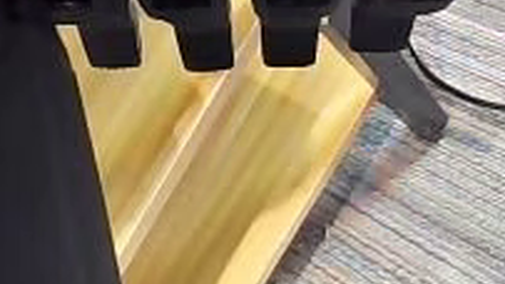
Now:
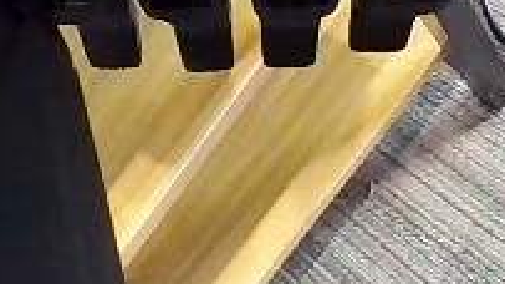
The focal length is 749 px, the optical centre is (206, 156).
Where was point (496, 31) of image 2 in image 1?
[424, 69]
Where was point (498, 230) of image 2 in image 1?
[451, 257]
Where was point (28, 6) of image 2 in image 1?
on the gripper
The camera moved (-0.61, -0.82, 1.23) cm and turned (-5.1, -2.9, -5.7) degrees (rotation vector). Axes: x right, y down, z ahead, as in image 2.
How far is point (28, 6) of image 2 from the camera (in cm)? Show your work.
Same point in image 1: it moves with the camera, so can't triangulate
Depth by eye ≈ 6.4 cm
